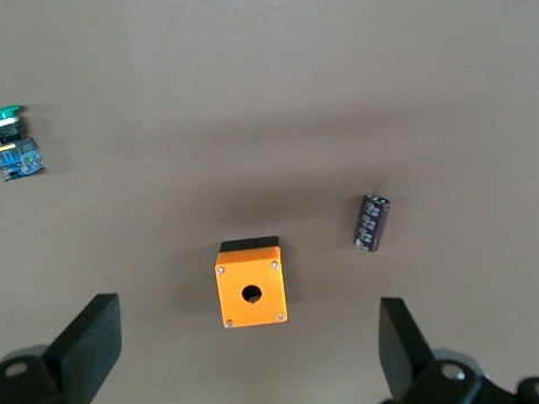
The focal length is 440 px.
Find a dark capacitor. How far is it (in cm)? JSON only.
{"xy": [372, 221], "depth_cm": 51.7}
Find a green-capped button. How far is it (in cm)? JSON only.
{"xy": [8, 142], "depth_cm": 47.9}
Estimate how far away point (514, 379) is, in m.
0.604
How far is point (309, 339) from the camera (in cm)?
57.8
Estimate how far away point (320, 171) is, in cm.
52.8
